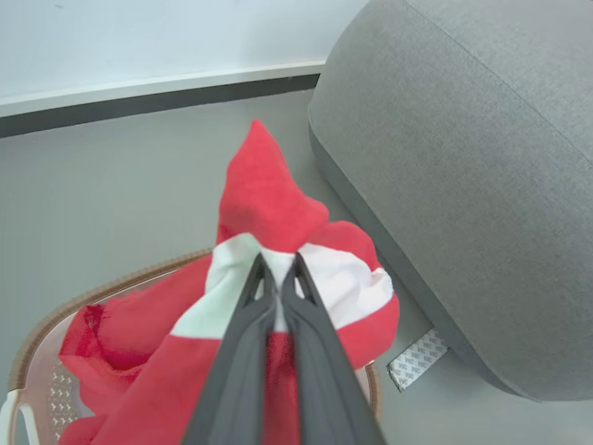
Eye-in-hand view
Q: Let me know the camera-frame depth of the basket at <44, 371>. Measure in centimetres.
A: Somewhere near 22.9 centimetres.
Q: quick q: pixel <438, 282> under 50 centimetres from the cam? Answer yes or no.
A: yes
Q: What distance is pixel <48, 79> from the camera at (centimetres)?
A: Roughly 45.7 centimetres.
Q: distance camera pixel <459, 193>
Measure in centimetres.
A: 35.8 centimetres or so.
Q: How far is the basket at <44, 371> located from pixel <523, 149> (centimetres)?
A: Roughly 48.9 centimetres.
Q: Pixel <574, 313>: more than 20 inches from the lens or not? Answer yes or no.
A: no
